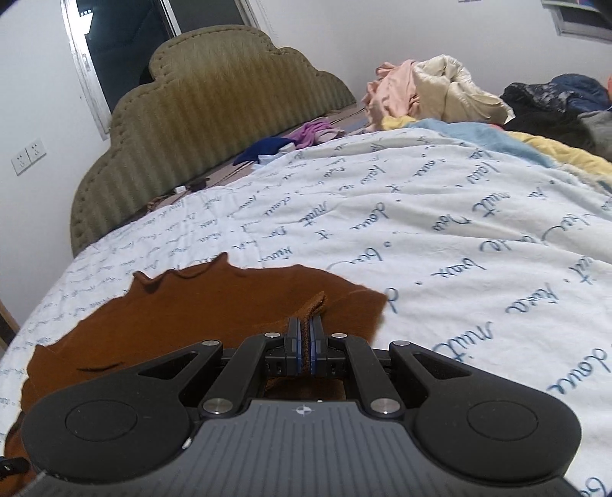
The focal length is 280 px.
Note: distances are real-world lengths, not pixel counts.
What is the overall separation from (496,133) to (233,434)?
1.753 ft

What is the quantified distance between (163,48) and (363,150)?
4.293 ft

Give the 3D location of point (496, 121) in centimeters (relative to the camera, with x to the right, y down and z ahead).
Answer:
(50.2, -35.0, 55.7)

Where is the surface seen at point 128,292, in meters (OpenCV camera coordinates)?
(-0.257, 0.055, 0.359)

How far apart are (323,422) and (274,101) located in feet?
6.004

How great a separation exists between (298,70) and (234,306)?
75.66 inches

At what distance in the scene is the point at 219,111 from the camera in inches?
52.98

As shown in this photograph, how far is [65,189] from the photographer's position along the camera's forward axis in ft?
2.998

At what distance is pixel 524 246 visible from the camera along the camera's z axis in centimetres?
18.1

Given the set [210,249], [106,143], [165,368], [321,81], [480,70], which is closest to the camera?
[165,368]

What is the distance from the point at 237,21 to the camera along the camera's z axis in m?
1.337

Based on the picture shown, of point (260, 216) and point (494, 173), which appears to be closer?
point (494, 173)

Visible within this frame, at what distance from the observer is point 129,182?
3.598ft

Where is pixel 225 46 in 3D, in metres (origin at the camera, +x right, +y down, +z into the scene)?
(-0.452, -1.207, 1.270)

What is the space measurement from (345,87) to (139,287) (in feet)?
7.421

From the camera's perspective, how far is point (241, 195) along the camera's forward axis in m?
0.520

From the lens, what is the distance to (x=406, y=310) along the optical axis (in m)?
0.199

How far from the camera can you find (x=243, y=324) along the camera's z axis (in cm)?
23.8

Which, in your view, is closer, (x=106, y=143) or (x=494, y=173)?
(x=494, y=173)

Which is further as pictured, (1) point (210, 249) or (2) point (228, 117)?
(2) point (228, 117)

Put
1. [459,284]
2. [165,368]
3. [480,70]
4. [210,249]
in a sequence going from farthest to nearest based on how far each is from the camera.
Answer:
[480,70]
[210,249]
[459,284]
[165,368]

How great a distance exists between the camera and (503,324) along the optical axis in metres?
0.150

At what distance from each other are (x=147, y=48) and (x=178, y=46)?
21.1 centimetres
